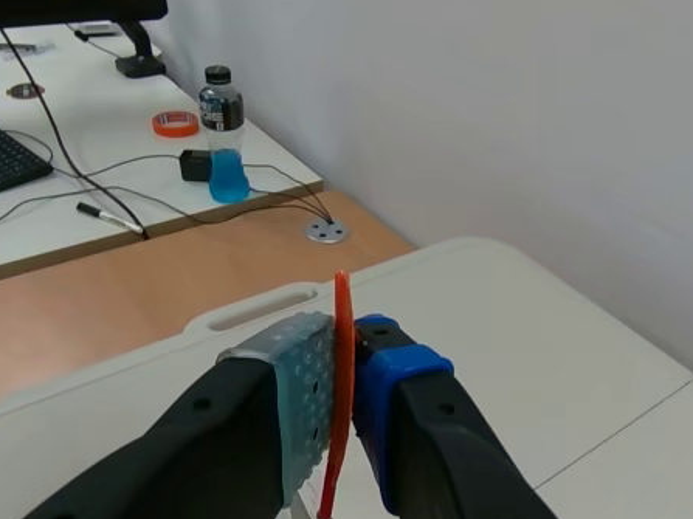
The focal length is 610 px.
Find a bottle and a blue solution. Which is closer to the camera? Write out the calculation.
Bottle: pixel (222, 103), depth: about 95.6 cm
Blue solution: pixel (228, 182), depth: about 106.1 cm
Compare the depths: 95.6 < 106.1
Closer: bottle
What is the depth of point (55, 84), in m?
1.394
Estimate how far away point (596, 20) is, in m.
0.633
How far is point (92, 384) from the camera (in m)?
0.455
